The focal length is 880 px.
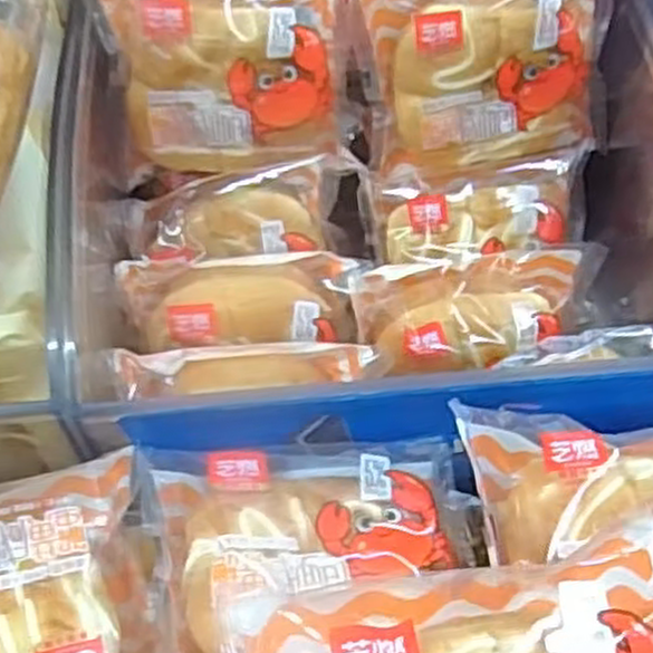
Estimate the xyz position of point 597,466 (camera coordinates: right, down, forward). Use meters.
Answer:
(0.103, 0.053, 0.326)

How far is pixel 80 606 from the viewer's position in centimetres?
33.0

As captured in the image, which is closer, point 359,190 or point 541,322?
point 541,322

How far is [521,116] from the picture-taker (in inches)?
19.27

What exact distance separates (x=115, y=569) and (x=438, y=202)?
26.6 cm

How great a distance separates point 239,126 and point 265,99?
2.0 cm

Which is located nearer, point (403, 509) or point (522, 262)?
point (403, 509)

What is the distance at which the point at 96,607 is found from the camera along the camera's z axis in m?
0.332

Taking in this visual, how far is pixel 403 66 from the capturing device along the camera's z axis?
0.482m

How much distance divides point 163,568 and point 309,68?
262 millimetres

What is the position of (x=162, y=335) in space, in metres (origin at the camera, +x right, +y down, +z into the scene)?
(-0.086, 0.005, 0.466)

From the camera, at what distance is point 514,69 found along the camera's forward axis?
47.1 cm

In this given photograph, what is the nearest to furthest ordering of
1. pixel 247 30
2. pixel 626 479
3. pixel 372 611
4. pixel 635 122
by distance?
pixel 372 611, pixel 626 479, pixel 247 30, pixel 635 122

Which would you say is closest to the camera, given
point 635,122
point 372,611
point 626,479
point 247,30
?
point 372,611

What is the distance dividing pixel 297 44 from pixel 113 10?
3.79 inches

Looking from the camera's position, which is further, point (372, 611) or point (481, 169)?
point (481, 169)

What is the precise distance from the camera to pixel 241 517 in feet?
1.122

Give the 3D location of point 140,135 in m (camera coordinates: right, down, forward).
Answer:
(-0.098, -0.100, 0.482)

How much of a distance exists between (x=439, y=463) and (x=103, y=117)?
25.9cm

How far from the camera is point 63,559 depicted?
13.21 inches

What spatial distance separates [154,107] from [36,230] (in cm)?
11.0

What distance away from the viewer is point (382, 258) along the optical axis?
20.65 inches

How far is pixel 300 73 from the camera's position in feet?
1.522
